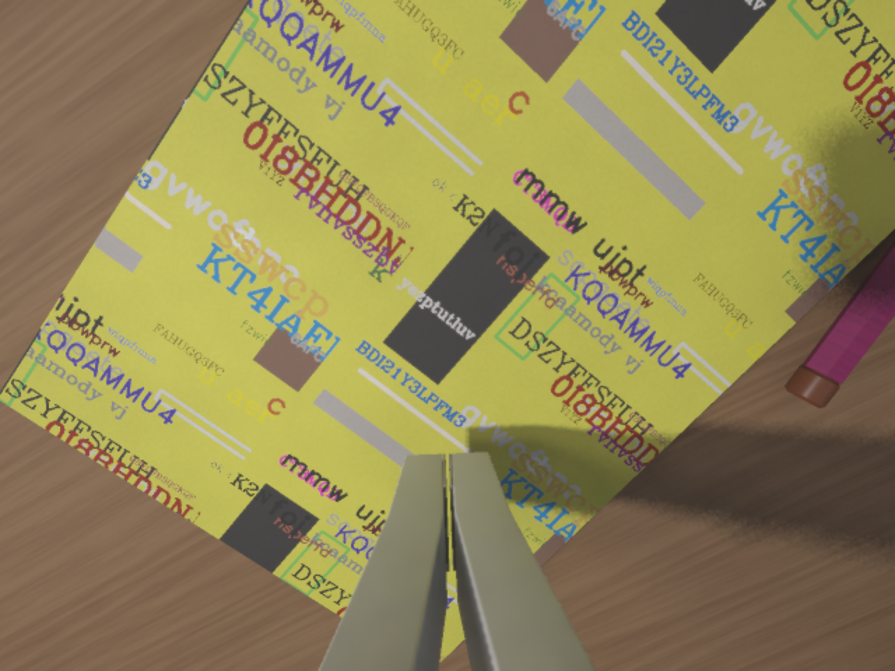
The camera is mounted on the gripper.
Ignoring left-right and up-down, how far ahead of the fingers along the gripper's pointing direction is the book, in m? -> 0.02
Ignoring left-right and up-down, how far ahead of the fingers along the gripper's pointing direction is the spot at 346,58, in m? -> 0.02
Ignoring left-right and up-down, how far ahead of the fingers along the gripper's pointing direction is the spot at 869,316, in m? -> 0.02
